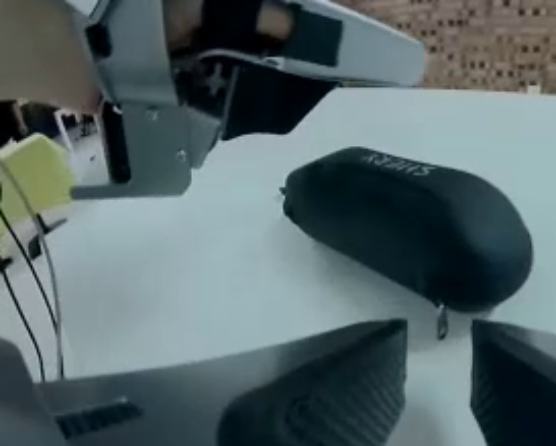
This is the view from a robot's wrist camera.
Order point (524, 84) and point (449, 387) by distance to the camera: which is closest?
point (449, 387)

Give me the depth of point (447, 426).
approximately 4.6 in

I'm wondering how far point (449, 387) is from point (524, 84).
approximately 81.8 in

Please identify which of point (544, 17) and point (548, 253) is nearest the camera.
point (548, 253)

How far is point (479, 25) from me, looking through this camera?
approximately 54.6 in

